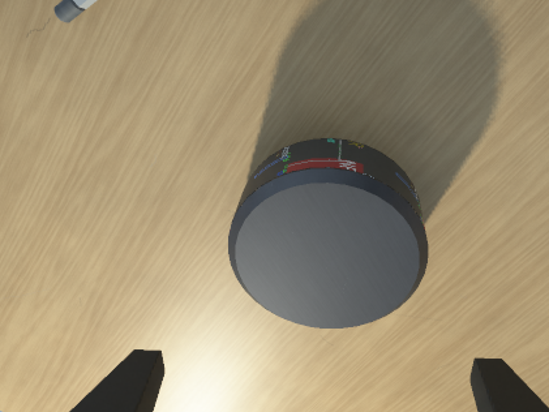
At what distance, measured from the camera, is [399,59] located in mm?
204

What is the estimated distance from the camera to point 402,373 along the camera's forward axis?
30.2cm

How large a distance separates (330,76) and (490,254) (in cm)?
11.9

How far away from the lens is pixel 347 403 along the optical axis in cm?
32.2

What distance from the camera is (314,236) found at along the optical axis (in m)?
0.214

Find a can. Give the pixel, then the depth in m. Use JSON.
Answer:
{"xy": [329, 235], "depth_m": 0.212}

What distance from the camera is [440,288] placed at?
0.265 metres

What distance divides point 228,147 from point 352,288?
0.083m

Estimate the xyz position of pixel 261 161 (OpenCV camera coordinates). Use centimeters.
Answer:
(-0.6, -2.1, 23.8)

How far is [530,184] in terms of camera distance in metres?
0.226

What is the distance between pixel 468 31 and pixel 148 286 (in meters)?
0.204

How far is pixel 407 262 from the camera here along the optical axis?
0.215 metres

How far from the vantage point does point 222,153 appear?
0.239 m

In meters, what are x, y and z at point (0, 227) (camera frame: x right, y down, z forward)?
(-0.139, 0.010, 0.281)
